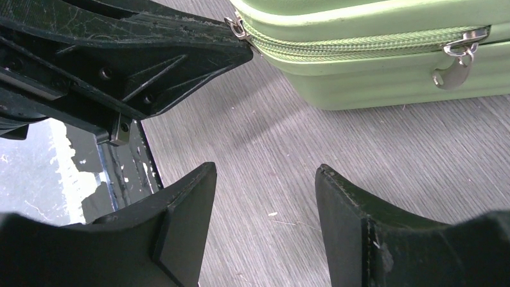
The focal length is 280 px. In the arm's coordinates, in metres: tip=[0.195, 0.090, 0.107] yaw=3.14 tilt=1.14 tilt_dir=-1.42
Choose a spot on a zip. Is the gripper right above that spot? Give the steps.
Zip: pixel (457, 40)
Spot straight below the gripper: (300, 183)
Offset right in the image ≈ 0.086 m
Offset up in the image ≈ 0.039 m
Image right, in the arm's axes = (cos(yaw), sin(yaw)) = (cos(3.14), sin(3.14)) = (-1.000, 0.002)
Image up, in the arm's axes = (-sin(yaw), cos(yaw)) = (-0.002, -1.000)
Move = offset right × image right + offset up × image up = 0.086 × (-1.000, 0.002) + 0.039 × (-0.002, -1.000) = (-0.086, -0.039) m
Target = tip + move = (0.195, 0.090) + (-0.086, -0.039) = (0.109, 0.051) m
Distance to move = √((-0.086)² + (-0.039)²) = 0.094 m
Lined up (within 0.02 m)? 0.094 ≥ 0.02, so no
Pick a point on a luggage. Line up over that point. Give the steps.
Luggage: pixel (383, 42)
Spot straight below the gripper: (300, 183)
Offset right in the image ≈ 0.061 m
Offset up in the image ≈ 0.043 m
Image right, in the arm's axes = (cos(yaw), sin(yaw)) = (cos(3.14), sin(3.14)) = (-1.000, 0.002)
Image up, in the arm's axes = (-sin(yaw), cos(yaw)) = (-0.002, -1.000)
Move = offset right × image right + offset up × image up = 0.061 × (-1.000, 0.002) + 0.043 × (-0.002, -1.000) = (-0.061, -0.043) m
Target = tip + move = (0.195, 0.090) + (-0.061, -0.043) = (0.134, 0.047) m
Distance to move = √((-0.061)² + (-0.043)²) = 0.075 m
Already lined up (within 0.02 m)? 0.075 ≥ 0.02, so no
